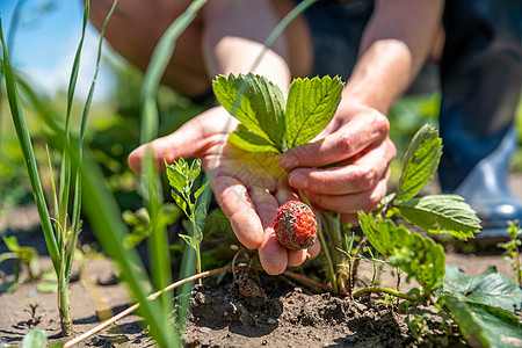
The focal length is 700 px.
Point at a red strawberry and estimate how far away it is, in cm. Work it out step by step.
Location: (295, 225)
Opposite edges: (290, 201), (301, 248)
Apparent size = √((301 - 290)² + (248 - 201)²) = 48 px
Actual size ≈ 2.8 cm
Depth = focal length × actual size / apparent size = 700 × 2.8 / 48 = 40.8 cm
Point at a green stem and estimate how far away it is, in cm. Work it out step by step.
Location: (324, 249)
Opposite edges: (302, 190), (338, 291)
Apparent size = √((338 - 302)² + (291 - 190)²) = 107 px
Actual size ≈ 6.7 cm
Depth = focal length × actual size / apparent size = 700 × 6.7 / 107 = 43.8 cm
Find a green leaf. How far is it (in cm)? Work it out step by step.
Location: (406, 251)
Opposite edges: (359, 215), (443, 277)
Apparent size = √((443 - 359)² + (277 - 215)²) = 104 px
Actual size ≈ 5.5 cm
Depth = focal length × actual size / apparent size = 700 × 5.5 / 104 = 37.0 cm
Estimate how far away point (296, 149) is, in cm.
45.5
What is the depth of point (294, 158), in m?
0.454
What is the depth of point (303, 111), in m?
0.436
